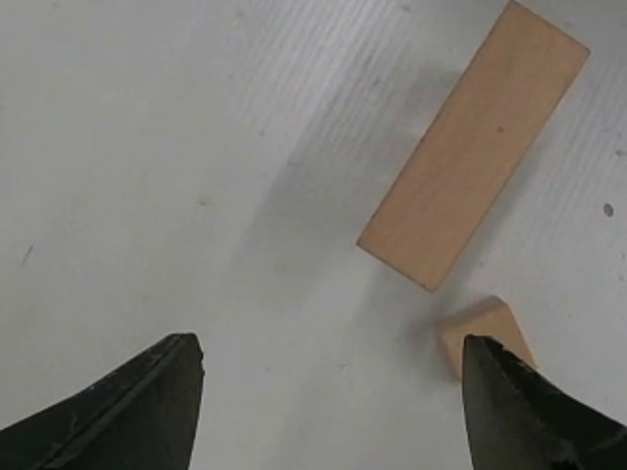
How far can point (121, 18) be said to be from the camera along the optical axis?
1.081 feet

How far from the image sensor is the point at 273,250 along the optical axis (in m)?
0.33

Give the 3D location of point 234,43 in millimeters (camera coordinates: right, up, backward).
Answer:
(-33, 81, -326)

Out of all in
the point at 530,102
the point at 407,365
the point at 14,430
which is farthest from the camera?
the point at 407,365

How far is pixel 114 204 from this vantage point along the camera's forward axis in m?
0.33

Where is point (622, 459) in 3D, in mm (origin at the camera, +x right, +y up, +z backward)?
(34, -25, -81)

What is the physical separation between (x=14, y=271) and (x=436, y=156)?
205 mm

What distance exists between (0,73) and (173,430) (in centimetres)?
25.5

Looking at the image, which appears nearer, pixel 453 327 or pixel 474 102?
pixel 474 102

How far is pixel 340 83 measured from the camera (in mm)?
322

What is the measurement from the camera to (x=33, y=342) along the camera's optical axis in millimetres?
338

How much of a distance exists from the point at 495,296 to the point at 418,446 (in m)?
0.07

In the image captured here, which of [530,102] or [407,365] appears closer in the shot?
[530,102]

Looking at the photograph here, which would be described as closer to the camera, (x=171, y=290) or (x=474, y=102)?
(x=474, y=102)

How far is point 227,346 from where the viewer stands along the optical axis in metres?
0.33

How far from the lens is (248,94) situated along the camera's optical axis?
12.83 inches

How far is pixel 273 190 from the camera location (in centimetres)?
32.7

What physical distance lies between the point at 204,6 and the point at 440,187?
0.15 m

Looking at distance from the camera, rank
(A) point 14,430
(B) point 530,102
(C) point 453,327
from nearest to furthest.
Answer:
(A) point 14,430 < (B) point 530,102 < (C) point 453,327

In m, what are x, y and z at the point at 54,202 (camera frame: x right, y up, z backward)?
(-0.113, 0.014, -0.335)

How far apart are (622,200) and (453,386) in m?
0.11

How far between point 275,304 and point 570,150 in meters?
0.14

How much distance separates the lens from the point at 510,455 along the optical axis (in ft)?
0.33
